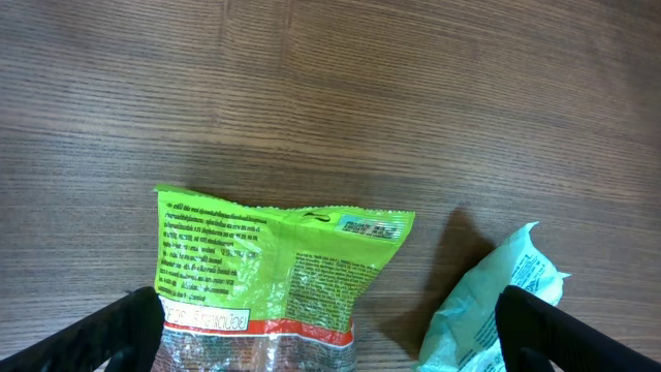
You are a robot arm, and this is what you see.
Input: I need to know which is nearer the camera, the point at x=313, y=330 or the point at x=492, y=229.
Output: The point at x=313, y=330
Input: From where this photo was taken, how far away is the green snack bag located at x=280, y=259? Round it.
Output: 0.18 m
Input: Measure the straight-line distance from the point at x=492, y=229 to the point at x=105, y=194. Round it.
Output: 0.26 m
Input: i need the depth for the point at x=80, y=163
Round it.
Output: 0.18 m
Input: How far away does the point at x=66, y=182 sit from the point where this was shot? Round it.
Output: 0.18 m
